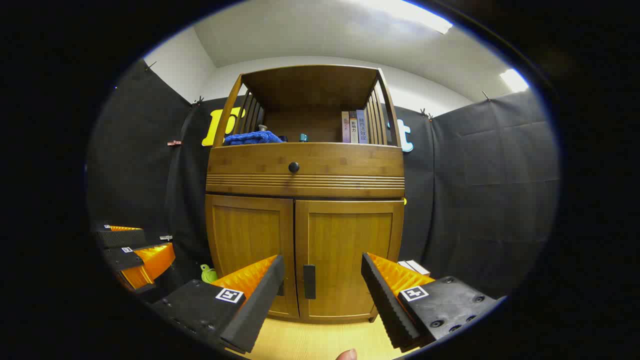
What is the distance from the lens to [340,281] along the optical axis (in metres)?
0.358

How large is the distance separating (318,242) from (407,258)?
1.032 m

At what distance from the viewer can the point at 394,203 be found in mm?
364

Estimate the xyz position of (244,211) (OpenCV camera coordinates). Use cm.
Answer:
(-19.8, 8.0, 37.7)

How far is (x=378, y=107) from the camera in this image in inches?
23.37

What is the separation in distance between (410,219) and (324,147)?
1033 mm

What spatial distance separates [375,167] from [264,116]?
0.736 m

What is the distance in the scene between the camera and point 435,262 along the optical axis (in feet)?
2.428

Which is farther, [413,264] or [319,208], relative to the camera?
[413,264]

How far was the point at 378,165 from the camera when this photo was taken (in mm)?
380

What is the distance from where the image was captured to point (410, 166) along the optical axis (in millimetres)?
1095

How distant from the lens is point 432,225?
88.4 centimetres

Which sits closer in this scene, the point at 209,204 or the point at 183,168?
the point at 209,204

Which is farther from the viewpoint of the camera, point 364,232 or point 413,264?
point 413,264

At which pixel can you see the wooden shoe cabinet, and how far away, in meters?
[305,170], 0.383 meters

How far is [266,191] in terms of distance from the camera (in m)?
0.379

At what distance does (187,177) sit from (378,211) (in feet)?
3.499

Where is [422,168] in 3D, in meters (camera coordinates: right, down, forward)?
(0.768, -0.135, 1.037)
